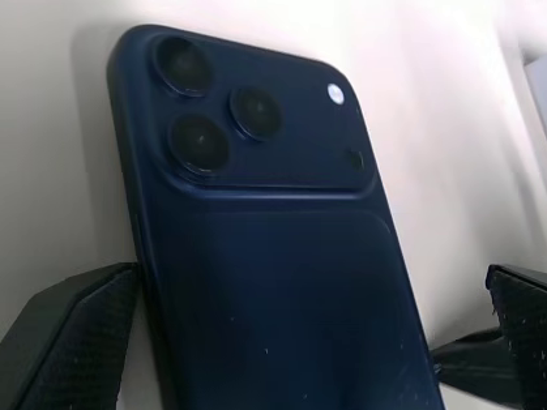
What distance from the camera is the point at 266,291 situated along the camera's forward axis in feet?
0.352

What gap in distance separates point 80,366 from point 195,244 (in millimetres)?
36

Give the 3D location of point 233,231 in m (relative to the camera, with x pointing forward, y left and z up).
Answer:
(0.107, 0.008, -0.006)

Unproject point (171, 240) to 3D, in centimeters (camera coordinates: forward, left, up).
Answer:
(9.8, 1.9, -0.7)

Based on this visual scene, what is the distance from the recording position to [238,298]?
0.102 metres

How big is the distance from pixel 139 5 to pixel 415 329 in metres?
0.107

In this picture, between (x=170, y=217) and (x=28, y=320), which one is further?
(x=170, y=217)

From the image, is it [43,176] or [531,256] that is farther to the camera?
[531,256]

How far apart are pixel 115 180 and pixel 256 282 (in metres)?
0.036

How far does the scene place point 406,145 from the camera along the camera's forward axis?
176 millimetres

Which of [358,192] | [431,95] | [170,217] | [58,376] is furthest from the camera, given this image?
[431,95]

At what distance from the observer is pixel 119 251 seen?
0.103 metres

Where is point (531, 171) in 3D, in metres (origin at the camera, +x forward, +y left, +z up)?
(0.235, -0.117, 0.015)

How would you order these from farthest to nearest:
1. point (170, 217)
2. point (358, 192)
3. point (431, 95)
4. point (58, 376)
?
1. point (431, 95)
2. point (358, 192)
3. point (170, 217)
4. point (58, 376)

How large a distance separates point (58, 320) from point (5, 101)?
5.5 cm

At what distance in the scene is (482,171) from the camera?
0.678ft

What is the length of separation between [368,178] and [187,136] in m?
0.056

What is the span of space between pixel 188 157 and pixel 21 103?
0.114 feet

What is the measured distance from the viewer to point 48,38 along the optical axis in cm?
11.1

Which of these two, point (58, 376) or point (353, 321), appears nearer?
point (58, 376)

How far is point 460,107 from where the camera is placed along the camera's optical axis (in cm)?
21.2

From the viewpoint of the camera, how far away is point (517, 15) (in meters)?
0.285

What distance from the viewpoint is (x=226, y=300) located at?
10.0 centimetres
